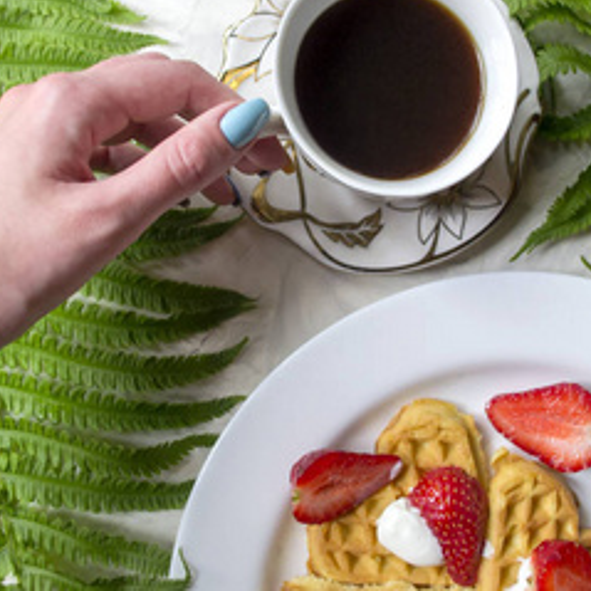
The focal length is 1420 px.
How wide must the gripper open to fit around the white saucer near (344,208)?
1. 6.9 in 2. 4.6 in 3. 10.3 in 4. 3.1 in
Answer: 2.
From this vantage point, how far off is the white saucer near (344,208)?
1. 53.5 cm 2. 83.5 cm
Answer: 1.
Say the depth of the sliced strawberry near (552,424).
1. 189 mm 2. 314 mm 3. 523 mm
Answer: 3.
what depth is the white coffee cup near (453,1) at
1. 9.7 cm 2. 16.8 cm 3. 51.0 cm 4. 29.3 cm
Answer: 3.
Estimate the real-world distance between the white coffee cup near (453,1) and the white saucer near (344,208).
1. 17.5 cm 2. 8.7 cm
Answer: 2.
